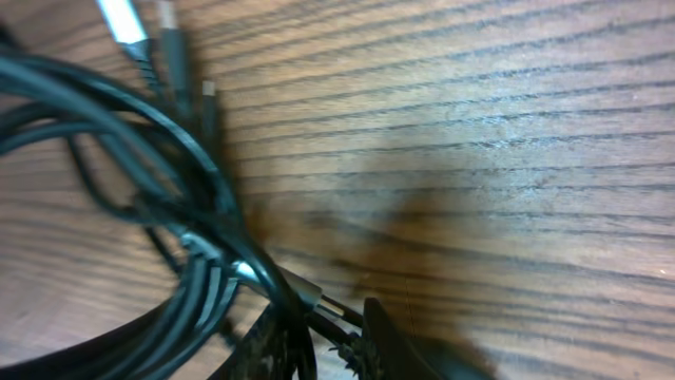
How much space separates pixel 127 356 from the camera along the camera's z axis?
10.1 cm

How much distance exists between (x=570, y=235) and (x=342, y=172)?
0.243 feet

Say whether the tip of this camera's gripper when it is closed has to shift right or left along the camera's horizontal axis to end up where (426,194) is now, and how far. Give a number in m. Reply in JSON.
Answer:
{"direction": "right", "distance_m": 0.031}

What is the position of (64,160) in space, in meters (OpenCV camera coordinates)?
(-0.125, -0.013, 0.157)

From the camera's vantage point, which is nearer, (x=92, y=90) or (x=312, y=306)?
(x=92, y=90)

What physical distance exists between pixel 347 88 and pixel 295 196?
0.043 meters

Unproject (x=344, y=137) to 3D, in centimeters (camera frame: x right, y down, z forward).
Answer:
(0.3, -1.8, 12.2)

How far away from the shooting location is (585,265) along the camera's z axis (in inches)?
4.02

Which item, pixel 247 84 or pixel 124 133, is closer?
pixel 124 133

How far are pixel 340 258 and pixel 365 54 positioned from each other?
72mm

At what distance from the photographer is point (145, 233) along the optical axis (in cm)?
14.2

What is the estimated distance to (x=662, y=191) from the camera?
97mm

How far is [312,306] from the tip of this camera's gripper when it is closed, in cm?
2.1

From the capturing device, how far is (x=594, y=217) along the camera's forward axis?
0.333 feet

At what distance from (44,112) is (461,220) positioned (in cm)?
12.5

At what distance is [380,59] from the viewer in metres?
0.119

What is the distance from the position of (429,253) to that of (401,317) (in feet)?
0.078

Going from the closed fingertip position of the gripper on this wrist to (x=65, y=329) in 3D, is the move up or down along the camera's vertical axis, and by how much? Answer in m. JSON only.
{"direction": "down", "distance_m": 0.030}

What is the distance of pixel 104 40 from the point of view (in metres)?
0.151

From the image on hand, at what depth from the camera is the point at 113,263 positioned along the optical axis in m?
0.149

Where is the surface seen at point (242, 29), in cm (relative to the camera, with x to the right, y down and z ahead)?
(-3.6, -6.2, 13.3)

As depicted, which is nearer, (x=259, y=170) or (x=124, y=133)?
(x=124, y=133)

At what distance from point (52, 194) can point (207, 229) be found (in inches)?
4.49

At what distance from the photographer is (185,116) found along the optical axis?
0.131 metres

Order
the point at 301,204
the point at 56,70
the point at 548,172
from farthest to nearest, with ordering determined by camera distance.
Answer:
1. the point at 301,204
2. the point at 548,172
3. the point at 56,70

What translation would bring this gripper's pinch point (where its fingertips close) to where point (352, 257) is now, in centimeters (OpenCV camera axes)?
(0.7, -1.1, 2.6)

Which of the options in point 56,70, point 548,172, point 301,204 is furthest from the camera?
point 301,204
